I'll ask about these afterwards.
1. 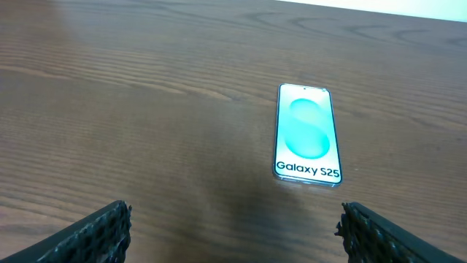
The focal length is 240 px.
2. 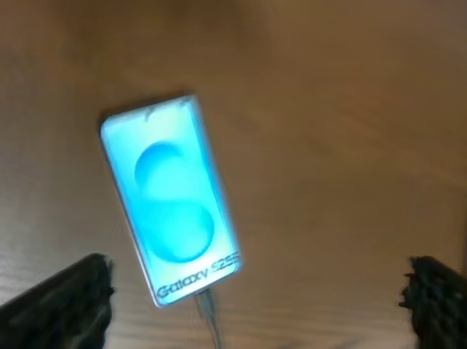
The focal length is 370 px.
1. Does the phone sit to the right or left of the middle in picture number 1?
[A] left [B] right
[B]
